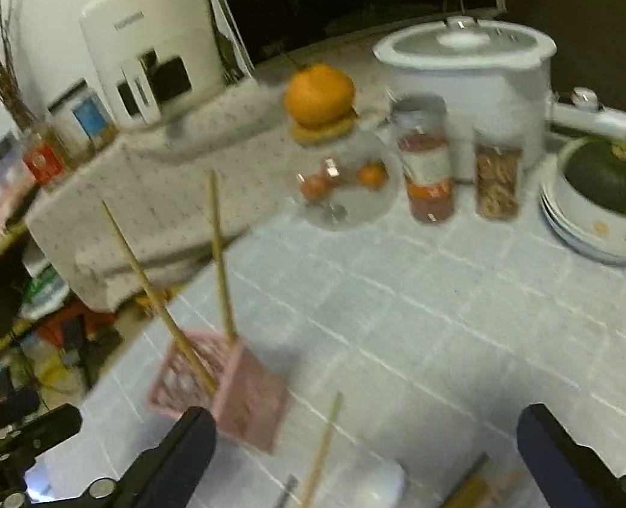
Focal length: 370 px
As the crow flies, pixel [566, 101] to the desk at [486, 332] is 32 cm.
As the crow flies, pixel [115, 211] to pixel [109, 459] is 48 cm.
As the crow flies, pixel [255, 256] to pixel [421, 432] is 31 cm.
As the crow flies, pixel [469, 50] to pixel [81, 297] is 85 cm.
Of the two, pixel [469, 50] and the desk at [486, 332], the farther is pixel [469, 50].
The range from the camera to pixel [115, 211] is 67 cm.
